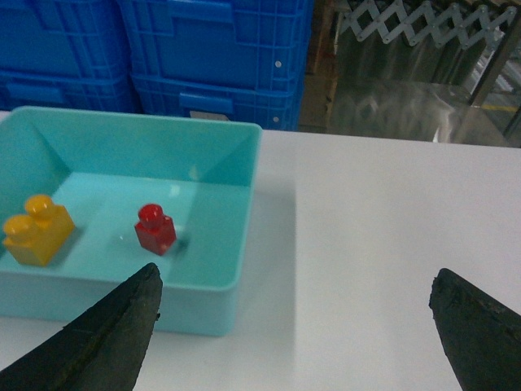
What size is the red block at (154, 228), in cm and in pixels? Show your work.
Physical size ≈ 4.5 cm
Opposite edges: (140, 243), (167, 216)
Size in pixels = √((167 - 140)² + (243 - 216)²) = 38 px
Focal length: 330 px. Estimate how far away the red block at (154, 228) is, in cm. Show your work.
Depth = focal length · physical size / size in pixels = 330 · 4.5 / 38 = 39.1 cm
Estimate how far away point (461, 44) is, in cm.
134.8
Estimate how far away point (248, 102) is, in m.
0.61
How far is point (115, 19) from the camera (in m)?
0.56
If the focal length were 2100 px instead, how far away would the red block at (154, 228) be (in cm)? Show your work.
Depth = focal length · physical size / size in pixels = 2100 · 4.5 / 38 = 248.7 cm
